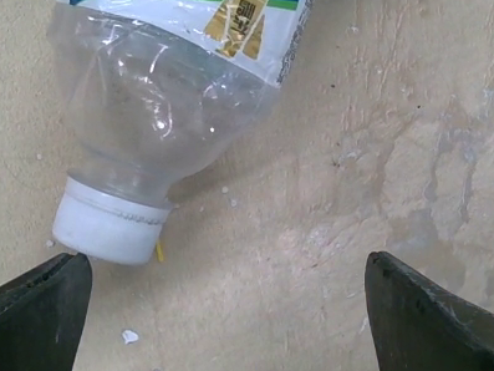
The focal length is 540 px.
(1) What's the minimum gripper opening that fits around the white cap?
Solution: 1.7 cm
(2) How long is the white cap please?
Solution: 2.8 cm
